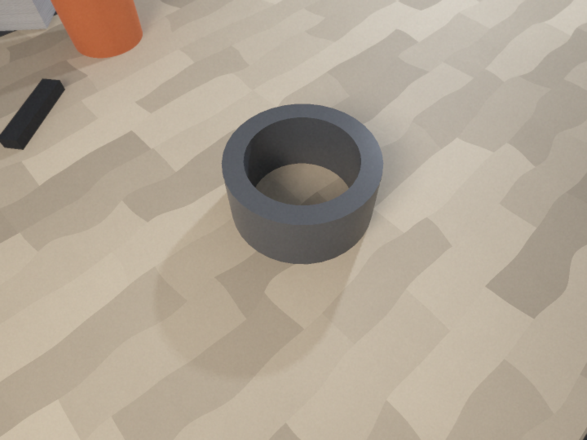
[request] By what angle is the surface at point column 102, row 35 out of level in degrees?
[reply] 88 degrees
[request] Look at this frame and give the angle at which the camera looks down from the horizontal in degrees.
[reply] 56 degrees
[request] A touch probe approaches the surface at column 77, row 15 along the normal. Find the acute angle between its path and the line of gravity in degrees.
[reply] 89 degrees
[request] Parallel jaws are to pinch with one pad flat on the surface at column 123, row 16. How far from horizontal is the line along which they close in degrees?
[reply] 1 degree
